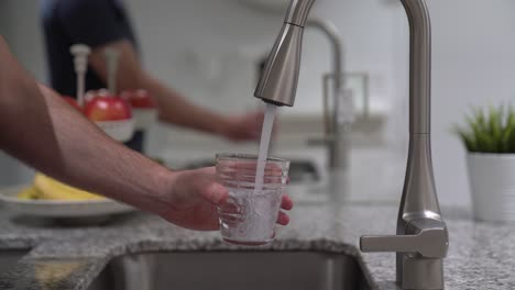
Operator: I need to know which is larger in reality, the red apple at (107,109) or the faucet handle lever.
A: the red apple
B: the faucet handle lever
Robot: B
Operator: Calculate the distance from the faucet handle lever at (411,243) to the red apple at (107,109).
A: 135 centimetres
B: 62 centimetres
C: 297 centimetres
D: 28 centimetres
Robot: B
Operator: How far back from the lens is the faucet handle lever?
A: 110 centimetres
B: 185 centimetres
Robot: A
